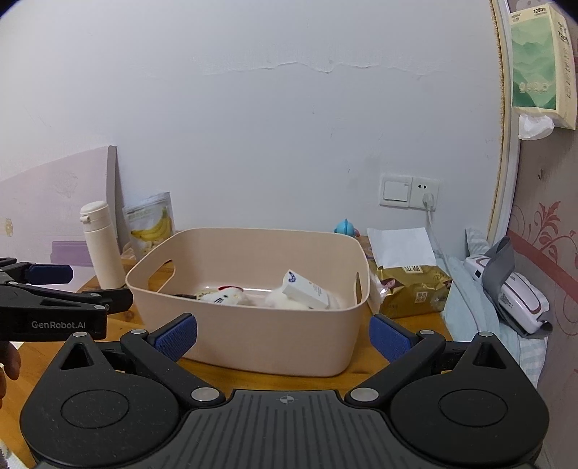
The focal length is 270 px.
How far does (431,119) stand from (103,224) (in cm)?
79.8

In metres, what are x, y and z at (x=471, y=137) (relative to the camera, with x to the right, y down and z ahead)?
(0.518, -0.327, 0.575)

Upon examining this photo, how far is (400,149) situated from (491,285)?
1.330 feet

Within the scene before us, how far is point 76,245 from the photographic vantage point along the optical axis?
70.9cm

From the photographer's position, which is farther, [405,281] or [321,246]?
[321,246]

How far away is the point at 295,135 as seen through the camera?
635 mm

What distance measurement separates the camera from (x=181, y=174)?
0.701 metres

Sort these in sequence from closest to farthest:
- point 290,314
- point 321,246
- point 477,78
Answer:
point 290,314, point 321,246, point 477,78

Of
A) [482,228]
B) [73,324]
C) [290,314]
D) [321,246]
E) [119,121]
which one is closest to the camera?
[73,324]

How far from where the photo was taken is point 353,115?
0.599 meters

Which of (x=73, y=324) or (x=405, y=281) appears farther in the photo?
(x=405, y=281)

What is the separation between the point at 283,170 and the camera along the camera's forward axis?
2.222ft

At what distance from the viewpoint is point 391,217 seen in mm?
704

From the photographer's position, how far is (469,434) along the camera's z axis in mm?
37

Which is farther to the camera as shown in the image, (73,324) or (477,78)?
(477,78)

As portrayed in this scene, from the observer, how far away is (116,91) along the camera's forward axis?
1.936 feet

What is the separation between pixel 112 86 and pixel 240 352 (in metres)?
0.850

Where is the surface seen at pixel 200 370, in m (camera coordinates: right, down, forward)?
(-0.111, 0.150, 0.312)

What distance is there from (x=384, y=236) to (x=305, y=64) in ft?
1.538

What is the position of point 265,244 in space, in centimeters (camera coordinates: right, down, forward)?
(-3.5, -1.5, 44.1)

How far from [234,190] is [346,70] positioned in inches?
17.27

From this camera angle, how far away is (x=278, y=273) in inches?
17.91

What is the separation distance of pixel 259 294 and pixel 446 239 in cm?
59.6
